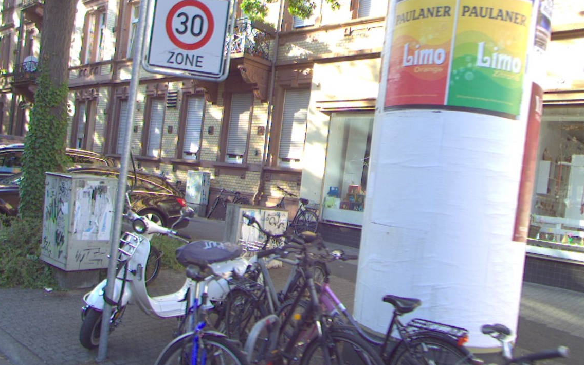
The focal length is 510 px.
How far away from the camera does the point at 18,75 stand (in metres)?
25.9

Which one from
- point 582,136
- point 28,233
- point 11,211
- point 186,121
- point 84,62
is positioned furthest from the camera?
point 84,62

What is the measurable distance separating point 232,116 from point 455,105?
1274 centimetres

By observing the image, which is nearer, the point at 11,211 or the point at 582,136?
the point at 11,211

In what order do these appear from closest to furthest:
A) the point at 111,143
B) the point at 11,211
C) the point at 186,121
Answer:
the point at 11,211 → the point at 186,121 → the point at 111,143

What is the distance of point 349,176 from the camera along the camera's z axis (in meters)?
12.9

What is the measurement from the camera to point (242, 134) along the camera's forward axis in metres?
15.7

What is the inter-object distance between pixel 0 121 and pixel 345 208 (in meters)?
25.2

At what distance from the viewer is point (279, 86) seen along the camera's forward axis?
14451 millimetres

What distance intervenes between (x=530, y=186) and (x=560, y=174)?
7582mm

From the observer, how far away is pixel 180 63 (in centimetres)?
397

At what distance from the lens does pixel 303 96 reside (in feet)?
46.1

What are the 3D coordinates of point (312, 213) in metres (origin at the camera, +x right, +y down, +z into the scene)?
(0.52, 0.74, 12.35)

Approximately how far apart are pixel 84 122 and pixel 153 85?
16.8 feet

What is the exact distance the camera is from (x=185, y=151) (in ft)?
57.8

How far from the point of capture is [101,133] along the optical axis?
21161mm

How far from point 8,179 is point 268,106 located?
6.90 meters

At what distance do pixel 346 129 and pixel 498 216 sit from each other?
961 centimetres

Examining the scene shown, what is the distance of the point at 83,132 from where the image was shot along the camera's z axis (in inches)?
880

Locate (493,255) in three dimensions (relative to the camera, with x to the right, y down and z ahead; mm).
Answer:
(1535, 534, 3763)

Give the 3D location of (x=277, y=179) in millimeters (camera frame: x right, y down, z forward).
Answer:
(-385, -80, 14097)

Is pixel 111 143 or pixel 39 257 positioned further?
pixel 111 143

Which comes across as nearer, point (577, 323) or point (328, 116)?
point (577, 323)
